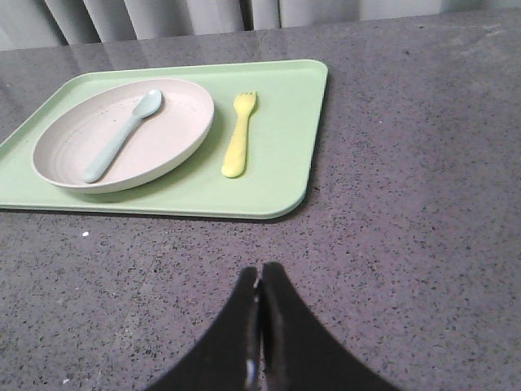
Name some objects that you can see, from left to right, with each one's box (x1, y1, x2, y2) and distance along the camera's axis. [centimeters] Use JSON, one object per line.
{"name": "green tray", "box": [0, 59, 327, 219], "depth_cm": 43.4}
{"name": "light blue spoon", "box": [82, 90, 162, 183], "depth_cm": 49.0}
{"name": "yellow plastic fork", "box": [221, 92, 256, 178], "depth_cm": 39.2}

